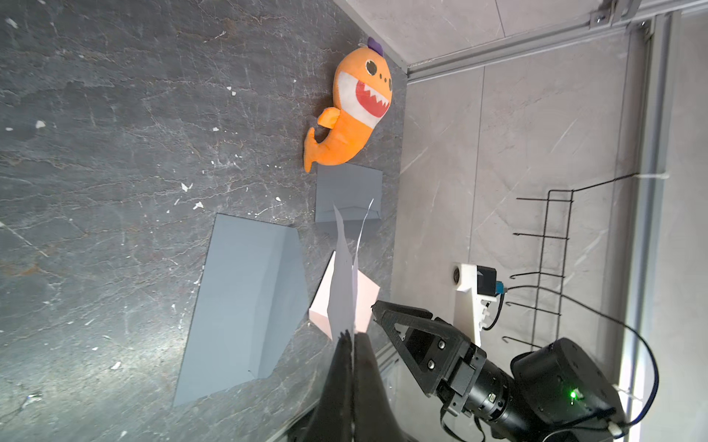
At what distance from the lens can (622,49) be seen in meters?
0.481

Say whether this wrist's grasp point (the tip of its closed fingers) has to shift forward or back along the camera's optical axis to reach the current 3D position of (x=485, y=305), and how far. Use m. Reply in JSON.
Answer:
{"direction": "forward", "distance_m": 0.194}

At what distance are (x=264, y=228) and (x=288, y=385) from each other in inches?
10.38

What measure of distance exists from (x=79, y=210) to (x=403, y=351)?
339 mm

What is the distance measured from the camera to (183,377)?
29.6 cm

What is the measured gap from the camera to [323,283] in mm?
471

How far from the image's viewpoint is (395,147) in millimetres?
663

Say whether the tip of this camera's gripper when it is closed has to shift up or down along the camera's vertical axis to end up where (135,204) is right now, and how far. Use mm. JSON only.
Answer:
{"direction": "up", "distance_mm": 57}

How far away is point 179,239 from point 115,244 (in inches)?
2.09

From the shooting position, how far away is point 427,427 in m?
0.699

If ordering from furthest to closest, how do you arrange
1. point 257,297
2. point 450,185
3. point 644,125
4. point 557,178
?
point 450,185 → point 557,178 → point 644,125 → point 257,297

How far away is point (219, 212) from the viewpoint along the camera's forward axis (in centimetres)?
31.6

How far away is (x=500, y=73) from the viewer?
613mm

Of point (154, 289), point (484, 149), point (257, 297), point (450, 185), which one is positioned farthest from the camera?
point (450, 185)

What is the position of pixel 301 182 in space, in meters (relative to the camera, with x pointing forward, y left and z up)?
(0.416, 0.087, 0.045)

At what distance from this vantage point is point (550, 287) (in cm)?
54.1

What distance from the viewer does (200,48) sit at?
0.286m

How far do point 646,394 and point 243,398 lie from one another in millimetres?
699

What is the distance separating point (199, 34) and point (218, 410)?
446mm

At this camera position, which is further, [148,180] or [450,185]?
[450,185]

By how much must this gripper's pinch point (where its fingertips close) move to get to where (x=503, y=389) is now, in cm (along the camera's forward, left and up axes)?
(15.7, -15.4, -12.1)

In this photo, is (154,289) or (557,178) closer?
(154,289)

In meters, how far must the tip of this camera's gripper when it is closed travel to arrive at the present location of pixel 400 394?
0.822

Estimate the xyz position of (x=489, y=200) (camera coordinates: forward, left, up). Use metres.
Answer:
(0.624, -0.343, 0.025)

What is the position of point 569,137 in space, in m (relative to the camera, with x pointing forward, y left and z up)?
(0.529, -0.465, 0.148)

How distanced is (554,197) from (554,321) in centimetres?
25.4
